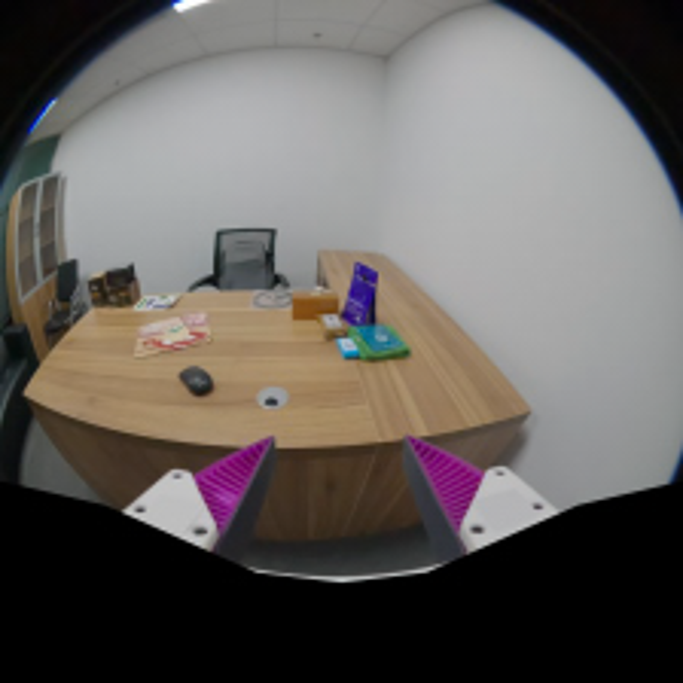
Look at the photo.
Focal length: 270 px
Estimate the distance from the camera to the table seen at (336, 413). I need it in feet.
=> 1.8 feet
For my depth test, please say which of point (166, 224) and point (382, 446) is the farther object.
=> Point (166, 224)
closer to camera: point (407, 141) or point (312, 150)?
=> Point (407, 141)
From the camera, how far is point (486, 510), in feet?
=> 0.2 feet
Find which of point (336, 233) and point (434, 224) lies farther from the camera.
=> Point (336, 233)
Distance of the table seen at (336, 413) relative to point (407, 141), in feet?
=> 5.5 feet
